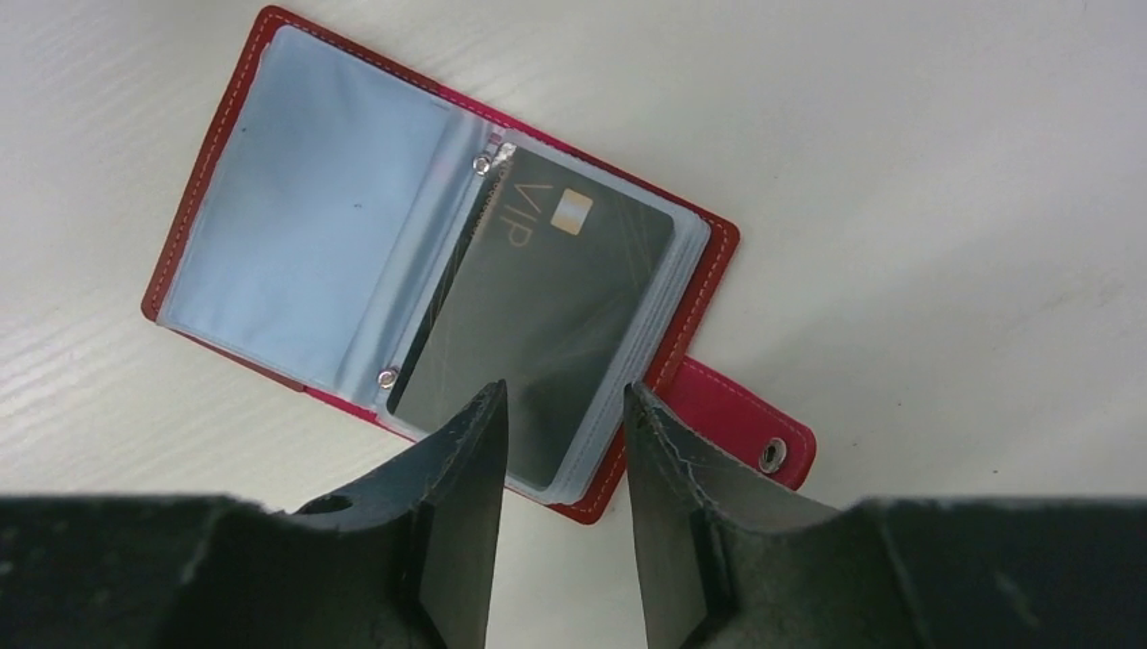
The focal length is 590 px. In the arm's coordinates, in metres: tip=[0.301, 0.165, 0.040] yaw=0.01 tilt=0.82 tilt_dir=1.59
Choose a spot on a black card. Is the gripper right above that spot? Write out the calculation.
Black card: pixel (541, 317)
Where the gripper would land: (565, 380)
Error right in the image ≈ -0.007 m
Error up in the image ≈ 0.019 m
Image right, in the arm's axes = (cos(yaw), sin(yaw)) = (cos(0.01), sin(0.01)) = (1.000, 0.010)
Image up, in the arm's axes = (-sin(yaw), cos(yaw)) = (-0.010, 1.000)
Move = error right × image right + error up × image up = -0.007 × (1.000, 0.010) + 0.019 × (-0.010, 1.000) = (-0.007, 0.019) m
Goal = tip + move = (0.301, 0.165) + (-0.007, 0.019) = (0.294, 0.184) m
Length of the move = √((-0.007)² + 0.019²) = 0.02025 m
Lined up (within 0.02 m)? 0.02025 ≥ 0.02, so no
